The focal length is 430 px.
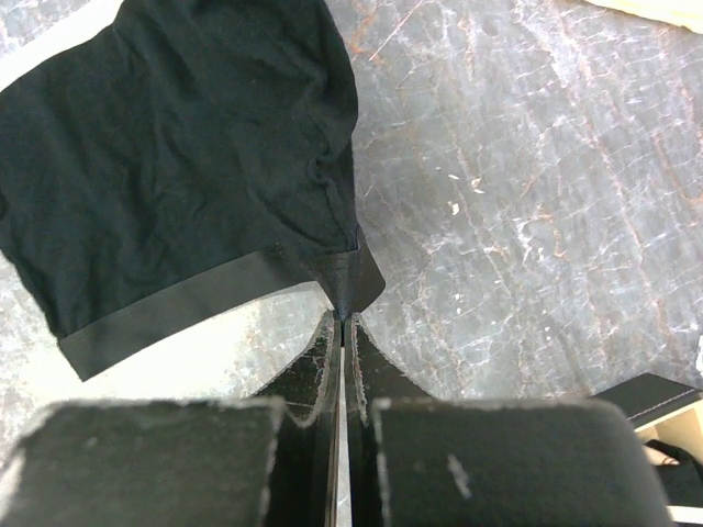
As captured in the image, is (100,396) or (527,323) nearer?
(100,396)

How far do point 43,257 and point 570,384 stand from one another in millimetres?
383

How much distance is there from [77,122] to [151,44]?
0.221 ft

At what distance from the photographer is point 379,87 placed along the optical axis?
12.00 inches

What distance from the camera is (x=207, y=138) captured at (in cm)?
26.6

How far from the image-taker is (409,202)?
0.310 m

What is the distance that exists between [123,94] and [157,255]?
10.4 centimetres

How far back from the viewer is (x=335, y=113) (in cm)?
17.7

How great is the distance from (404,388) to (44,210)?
27.7 cm

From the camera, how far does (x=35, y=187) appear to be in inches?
10.40

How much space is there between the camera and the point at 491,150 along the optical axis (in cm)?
31.8

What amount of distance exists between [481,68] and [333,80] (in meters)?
0.188

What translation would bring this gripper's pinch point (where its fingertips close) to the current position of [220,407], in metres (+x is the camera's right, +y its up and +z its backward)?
(-0.009, 0.009, 0.114)

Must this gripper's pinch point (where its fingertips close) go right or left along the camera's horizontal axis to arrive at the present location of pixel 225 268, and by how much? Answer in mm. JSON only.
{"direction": "left", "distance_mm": 80}

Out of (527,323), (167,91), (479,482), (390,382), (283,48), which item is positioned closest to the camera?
(479,482)

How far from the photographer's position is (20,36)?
270 mm

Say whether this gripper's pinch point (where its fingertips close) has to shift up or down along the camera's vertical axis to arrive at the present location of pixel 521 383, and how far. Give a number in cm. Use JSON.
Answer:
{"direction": "down", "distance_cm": 7.0}

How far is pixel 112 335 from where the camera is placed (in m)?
0.277

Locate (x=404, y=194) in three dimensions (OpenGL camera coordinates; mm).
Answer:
(40, 50, -309)

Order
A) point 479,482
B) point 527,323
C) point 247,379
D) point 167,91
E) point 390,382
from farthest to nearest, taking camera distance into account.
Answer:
point 527,323 → point 247,379 → point 167,91 → point 390,382 → point 479,482

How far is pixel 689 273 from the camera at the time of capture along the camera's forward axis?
0.347 meters

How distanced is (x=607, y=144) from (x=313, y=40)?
10.52 inches

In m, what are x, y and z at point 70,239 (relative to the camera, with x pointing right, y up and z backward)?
(-0.176, 0.016, -0.268)

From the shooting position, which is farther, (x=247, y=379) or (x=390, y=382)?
(x=247, y=379)

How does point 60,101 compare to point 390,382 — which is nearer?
point 390,382

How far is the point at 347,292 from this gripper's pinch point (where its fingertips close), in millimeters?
18

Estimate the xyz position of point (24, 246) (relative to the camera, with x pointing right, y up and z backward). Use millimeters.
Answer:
(-203, 11, -266)
